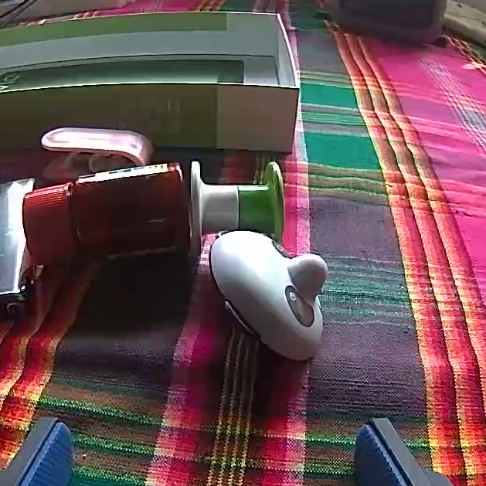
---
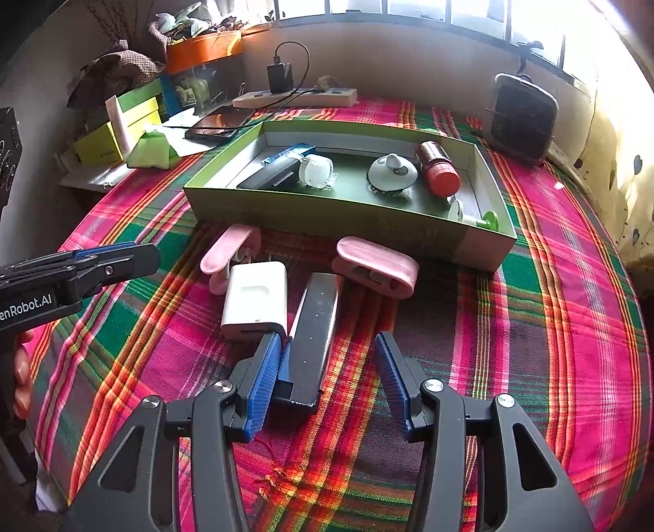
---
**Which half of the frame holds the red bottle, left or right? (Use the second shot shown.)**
Right.

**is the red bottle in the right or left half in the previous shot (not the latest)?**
Left.

